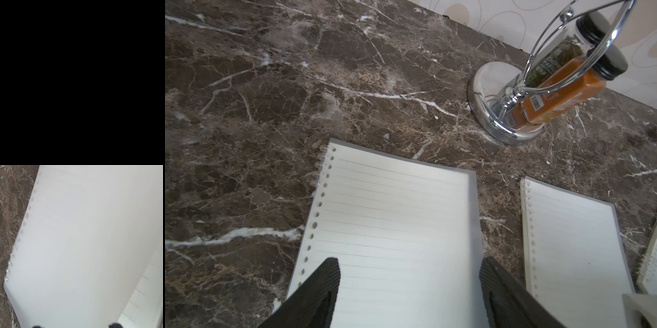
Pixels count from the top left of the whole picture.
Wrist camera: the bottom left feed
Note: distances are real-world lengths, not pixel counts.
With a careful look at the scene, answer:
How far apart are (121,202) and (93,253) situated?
0.146ft

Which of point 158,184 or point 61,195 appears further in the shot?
point 61,195

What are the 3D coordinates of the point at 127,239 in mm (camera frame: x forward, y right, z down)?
(151, 31, -5)

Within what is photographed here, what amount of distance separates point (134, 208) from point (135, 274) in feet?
0.133

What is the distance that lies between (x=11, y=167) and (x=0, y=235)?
0.099 meters

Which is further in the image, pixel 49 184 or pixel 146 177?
pixel 49 184

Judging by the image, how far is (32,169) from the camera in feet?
0.876

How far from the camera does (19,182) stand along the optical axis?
29.2cm

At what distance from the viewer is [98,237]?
17.1 centimetres

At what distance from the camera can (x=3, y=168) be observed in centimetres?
34.7

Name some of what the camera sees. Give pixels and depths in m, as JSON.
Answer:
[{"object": "large notebook", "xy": [143, 291], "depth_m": 0.142}]

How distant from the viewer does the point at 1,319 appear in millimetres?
297

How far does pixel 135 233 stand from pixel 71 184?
84mm

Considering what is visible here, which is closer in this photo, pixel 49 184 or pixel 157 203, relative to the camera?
pixel 157 203

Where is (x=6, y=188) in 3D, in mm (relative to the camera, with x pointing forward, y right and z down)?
(326, -118, -85)

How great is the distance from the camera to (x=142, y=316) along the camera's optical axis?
0.142 metres

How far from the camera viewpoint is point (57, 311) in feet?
0.669

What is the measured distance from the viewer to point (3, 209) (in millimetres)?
329
